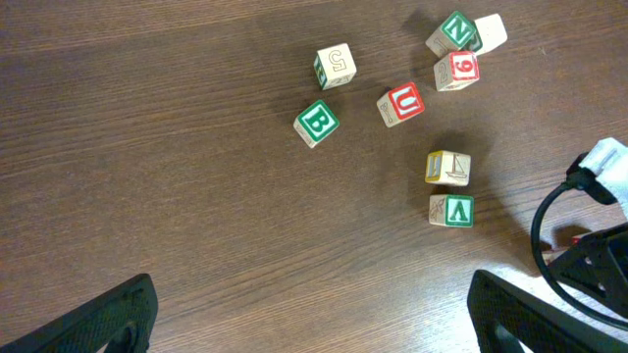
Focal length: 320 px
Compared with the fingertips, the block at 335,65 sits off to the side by 1.9 centimetres right.
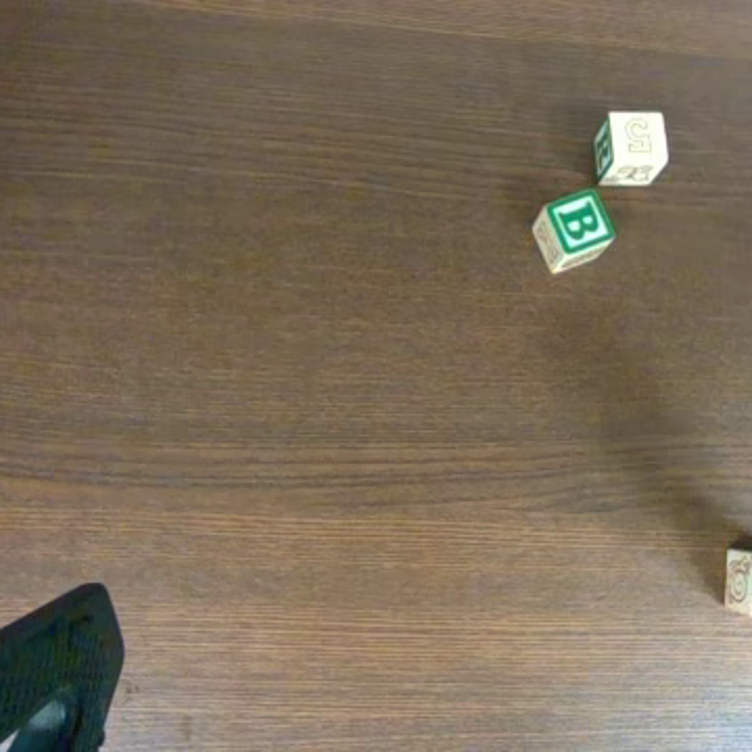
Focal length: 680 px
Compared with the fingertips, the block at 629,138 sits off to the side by 9.2 centimetres right.
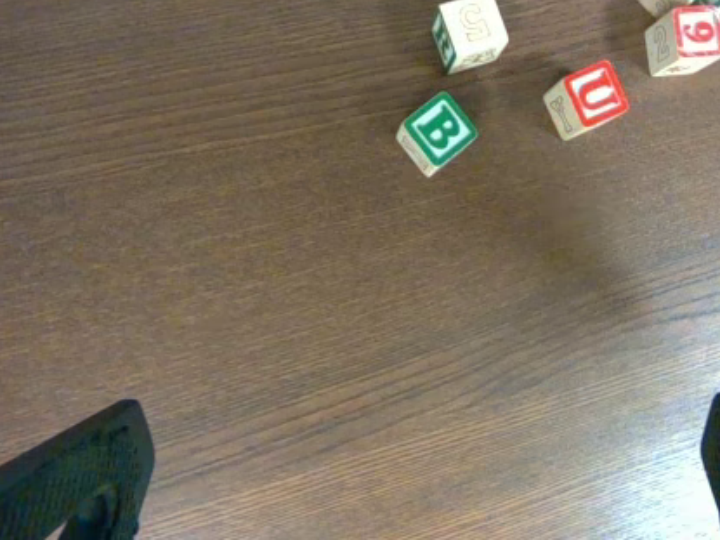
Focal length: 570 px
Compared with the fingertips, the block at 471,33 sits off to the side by 2.1 centimetres right.
